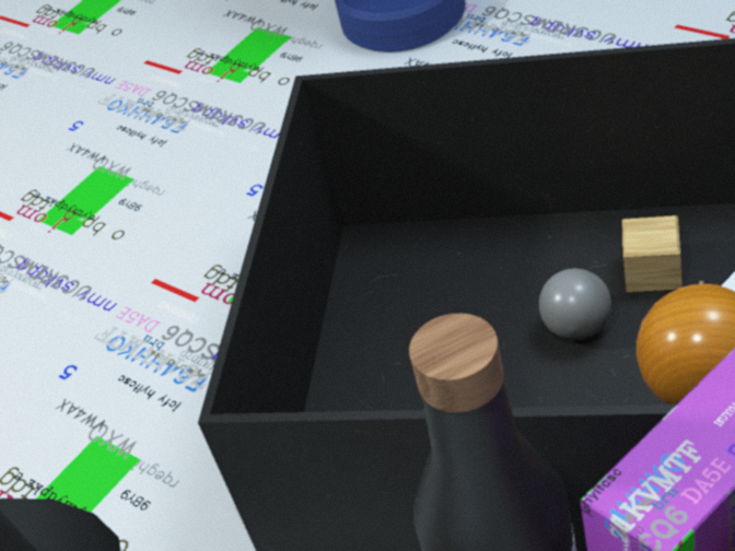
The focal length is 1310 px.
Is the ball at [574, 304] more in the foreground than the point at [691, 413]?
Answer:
No.
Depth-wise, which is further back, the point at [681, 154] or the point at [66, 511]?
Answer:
The point at [681, 154].
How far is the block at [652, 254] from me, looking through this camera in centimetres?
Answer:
73.1 centimetres.
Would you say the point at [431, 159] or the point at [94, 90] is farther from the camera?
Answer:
The point at [94, 90].
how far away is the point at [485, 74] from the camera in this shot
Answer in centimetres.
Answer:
74.6 centimetres.
